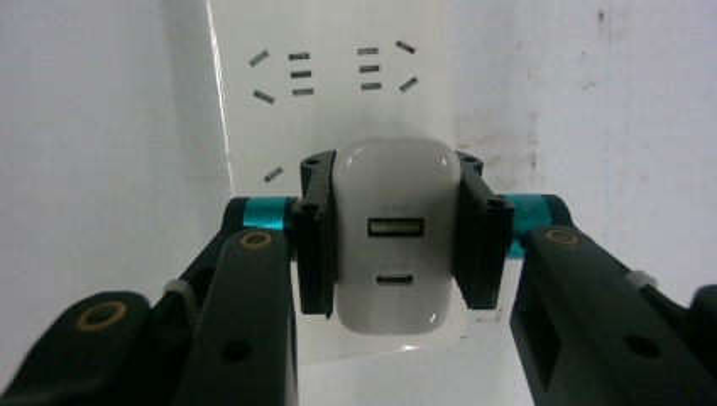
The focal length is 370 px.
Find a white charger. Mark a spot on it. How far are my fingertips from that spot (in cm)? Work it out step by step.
Where the fingertips would meet: pixel (387, 224), depth ≈ 11.2 cm
White charger: pixel (396, 173), depth ≈ 9.3 cm
Ahead = object depth - fingertip depth = 9.3 - 11.2 = -1.9 cm
Right of the fingertips ≈ 0.1 cm
Down from the fingertips ≈ -1.4 cm
Total distance = sqrt(ahead^2 + right^2 + down^2) = sqrt((-1.9)^2 + 0.1^2 + (-1.4)^2) = 2.4 cm
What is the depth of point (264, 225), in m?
0.087
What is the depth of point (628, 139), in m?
0.182
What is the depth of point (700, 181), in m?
0.189
